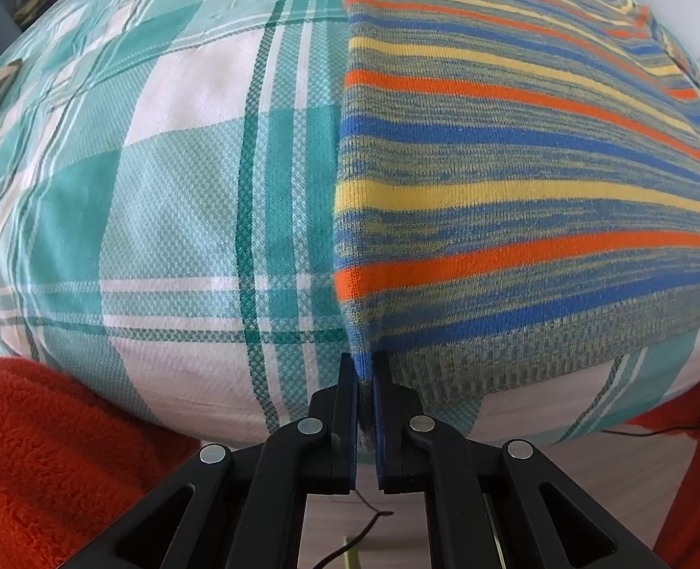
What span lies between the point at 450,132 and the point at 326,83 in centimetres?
6.0

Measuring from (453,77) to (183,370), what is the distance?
7.24 inches

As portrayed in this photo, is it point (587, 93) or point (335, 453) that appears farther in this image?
point (587, 93)

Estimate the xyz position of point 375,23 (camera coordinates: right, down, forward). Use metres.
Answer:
(0.013, -0.142, 0.127)

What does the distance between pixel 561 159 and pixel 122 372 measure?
23.9cm

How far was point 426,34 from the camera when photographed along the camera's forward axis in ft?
0.42

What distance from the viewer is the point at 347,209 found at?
104 mm

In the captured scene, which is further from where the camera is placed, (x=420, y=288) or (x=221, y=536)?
(x=420, y=288)

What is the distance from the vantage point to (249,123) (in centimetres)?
12.1

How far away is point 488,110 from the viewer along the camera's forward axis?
118 millimetres

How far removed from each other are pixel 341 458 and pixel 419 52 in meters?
0.17

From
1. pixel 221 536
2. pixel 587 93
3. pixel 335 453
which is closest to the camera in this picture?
pixel 221 536

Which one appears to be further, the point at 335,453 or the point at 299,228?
the point at 299,228

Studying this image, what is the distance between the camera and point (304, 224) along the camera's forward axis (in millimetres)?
115

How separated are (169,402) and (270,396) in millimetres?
64

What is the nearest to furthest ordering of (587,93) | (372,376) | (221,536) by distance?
(221,536) < (372,376) < (587,93)

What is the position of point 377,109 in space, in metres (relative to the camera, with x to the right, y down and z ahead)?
(0.011, -0.072, 0.115)

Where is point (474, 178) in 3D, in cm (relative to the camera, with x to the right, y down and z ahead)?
(4.9, -4.2, 11.2)

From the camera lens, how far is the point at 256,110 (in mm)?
122

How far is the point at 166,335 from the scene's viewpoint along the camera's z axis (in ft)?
0.39

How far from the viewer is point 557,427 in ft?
0.45

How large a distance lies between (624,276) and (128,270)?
0.743ft

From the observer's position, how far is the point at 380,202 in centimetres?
10.6
